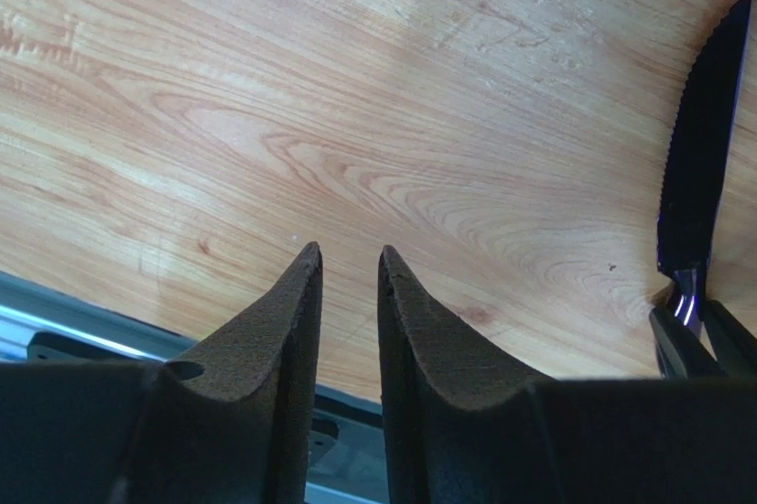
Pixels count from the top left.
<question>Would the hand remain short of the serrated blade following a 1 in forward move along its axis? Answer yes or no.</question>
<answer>yes</answer>
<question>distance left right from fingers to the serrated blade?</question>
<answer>4.5 in to the right</answer>
